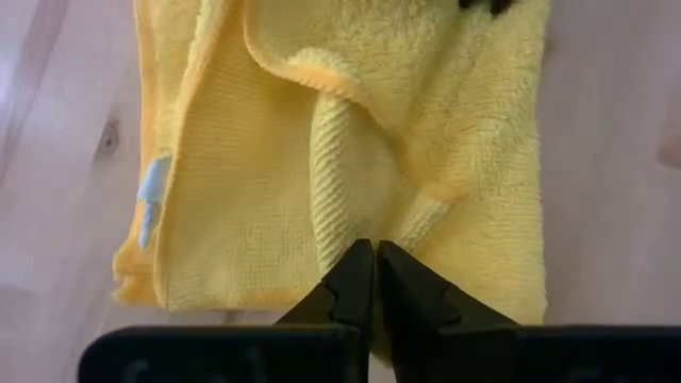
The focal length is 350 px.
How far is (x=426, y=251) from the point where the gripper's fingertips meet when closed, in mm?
19

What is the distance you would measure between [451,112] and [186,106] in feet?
0.29

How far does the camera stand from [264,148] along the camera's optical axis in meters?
0.12

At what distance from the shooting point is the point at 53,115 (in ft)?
0.47

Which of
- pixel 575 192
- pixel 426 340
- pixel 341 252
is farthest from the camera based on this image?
pixel 575 192

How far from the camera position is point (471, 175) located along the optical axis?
0.12 meters

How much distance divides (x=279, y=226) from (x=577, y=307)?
4.81 inches

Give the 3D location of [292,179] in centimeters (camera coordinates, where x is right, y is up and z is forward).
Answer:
(-1.8, 0.6, 12.3)

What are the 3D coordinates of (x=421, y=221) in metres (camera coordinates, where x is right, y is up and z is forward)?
(0.026, -0.009, 0.115)

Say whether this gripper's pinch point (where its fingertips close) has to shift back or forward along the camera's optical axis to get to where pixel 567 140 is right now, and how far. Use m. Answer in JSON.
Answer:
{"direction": "forward", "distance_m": 0.031}

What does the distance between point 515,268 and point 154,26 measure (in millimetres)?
150

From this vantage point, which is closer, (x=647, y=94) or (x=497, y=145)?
(x=497, y=145)

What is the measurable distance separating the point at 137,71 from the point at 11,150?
63 mm

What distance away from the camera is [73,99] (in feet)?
0.47

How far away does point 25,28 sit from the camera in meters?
0.15

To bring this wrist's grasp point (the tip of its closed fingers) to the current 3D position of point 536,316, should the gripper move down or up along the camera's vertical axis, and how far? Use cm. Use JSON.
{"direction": "down", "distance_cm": 2.1}

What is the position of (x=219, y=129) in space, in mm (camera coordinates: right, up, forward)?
(-42, 22, 115)

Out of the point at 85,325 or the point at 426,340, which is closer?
the point at 426,340

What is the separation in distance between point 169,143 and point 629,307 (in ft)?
0.61

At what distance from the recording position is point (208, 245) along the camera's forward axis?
0.384ft

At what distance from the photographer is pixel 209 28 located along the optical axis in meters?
0.11

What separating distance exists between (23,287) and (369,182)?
15.0 cm

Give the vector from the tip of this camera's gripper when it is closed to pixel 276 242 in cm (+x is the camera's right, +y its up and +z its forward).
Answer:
(-3.3, 0.3, 1.0)

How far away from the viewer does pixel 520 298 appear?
0.366 feet

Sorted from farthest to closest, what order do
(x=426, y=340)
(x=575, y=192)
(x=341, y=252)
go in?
1. (x=575, y=192)
2. (x=341, y=252)
3. (x=426, y=340)

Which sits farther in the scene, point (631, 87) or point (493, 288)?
point (631, 87)

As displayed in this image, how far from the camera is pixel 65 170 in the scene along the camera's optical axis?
0.14m
